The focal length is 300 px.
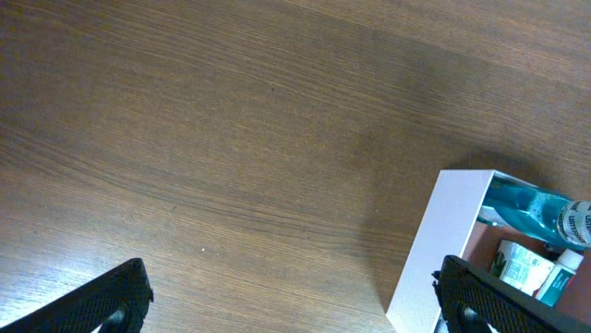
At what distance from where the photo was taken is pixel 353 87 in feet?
1.195

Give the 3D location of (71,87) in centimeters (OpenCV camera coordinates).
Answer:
(-26.5, -9.4, 35.0)

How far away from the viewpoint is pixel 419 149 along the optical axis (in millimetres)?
366

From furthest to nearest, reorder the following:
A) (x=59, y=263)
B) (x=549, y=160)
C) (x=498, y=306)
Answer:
(x=549, y=160), (x=59, y=263), (x=498, y=306)

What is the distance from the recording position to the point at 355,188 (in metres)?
0.362

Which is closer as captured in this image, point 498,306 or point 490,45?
point 498,306

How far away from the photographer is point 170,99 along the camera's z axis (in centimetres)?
35.5

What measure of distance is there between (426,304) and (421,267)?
0.042m

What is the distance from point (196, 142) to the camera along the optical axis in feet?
1.164

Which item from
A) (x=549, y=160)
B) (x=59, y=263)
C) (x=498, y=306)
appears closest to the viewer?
(x=498, y=306)

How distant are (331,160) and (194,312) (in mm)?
242

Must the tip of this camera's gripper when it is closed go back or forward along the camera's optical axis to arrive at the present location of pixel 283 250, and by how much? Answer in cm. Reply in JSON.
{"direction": "forward", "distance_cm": 26.1}

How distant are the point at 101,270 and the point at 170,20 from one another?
0.306 meters

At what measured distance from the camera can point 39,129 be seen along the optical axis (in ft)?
1.139

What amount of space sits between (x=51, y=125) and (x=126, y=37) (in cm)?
13.5

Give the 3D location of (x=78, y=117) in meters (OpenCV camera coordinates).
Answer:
(-0.257, -0.059, 0.350)

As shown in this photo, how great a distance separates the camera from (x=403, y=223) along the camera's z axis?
36.3 cm

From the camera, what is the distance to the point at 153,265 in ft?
1.148

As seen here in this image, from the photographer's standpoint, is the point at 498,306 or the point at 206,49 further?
the point at 206,49

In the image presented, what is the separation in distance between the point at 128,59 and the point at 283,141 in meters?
0.208

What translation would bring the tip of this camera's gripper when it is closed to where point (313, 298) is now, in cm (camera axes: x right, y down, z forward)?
(2.1, 12.3, 26.2)

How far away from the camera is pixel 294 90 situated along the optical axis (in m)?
0.361

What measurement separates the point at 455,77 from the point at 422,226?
0.189 meters

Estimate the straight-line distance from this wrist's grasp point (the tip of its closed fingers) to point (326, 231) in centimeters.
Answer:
27.0

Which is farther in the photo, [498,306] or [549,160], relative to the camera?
[549,160]

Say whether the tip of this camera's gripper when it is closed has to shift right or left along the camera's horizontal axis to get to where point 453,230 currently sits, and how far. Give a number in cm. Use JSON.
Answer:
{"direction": "right", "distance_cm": 15.6}

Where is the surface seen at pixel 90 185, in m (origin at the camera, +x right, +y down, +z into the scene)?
(-0.242, 0.022, 0.348)
